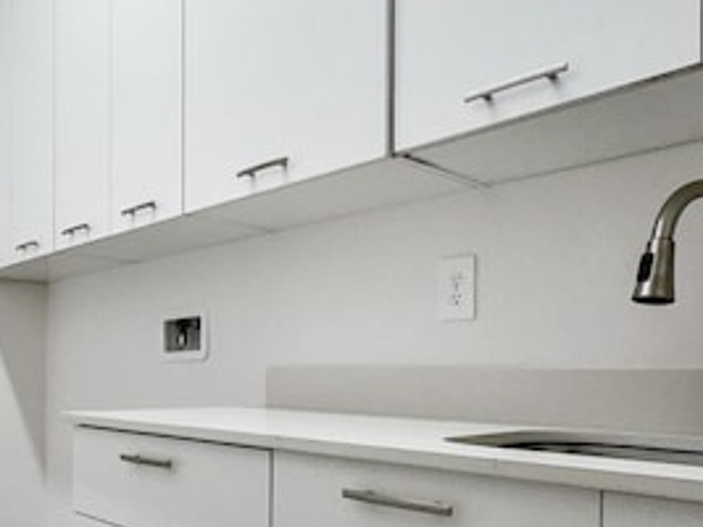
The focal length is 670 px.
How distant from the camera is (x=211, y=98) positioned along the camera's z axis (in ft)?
4.85

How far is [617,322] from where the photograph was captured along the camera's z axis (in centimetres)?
124

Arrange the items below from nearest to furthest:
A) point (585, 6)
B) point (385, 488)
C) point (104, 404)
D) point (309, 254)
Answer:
point (385, 488), point (585, 6), point (309, 254), point (104, 404)

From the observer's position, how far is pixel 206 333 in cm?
189

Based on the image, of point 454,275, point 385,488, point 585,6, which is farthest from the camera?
point 454,275

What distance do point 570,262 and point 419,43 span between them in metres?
0.46

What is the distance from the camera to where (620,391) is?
1219 millimetres

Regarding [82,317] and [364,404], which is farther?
[82,317]

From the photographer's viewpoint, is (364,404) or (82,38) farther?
(82,38)

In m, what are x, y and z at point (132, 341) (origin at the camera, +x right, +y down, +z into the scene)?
(-0.74, 0.27, 2.15)

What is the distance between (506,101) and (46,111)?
1.52m

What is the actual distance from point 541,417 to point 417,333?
30 centimetres

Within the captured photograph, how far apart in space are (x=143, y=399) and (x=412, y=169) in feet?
4.14

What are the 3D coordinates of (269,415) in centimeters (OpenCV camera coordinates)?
(-18, 33, 142)

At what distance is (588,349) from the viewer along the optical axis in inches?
49.9

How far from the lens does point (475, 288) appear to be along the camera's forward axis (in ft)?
4.61

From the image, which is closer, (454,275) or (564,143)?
(564,143)

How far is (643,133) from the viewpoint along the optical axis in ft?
3.86

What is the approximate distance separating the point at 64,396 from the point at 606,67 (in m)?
2.16

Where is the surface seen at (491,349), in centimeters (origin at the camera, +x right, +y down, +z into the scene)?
(25, 18, 137)

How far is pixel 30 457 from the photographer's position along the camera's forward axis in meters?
2.45

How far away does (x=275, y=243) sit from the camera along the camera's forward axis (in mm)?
1763

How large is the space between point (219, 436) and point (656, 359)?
0.71 m
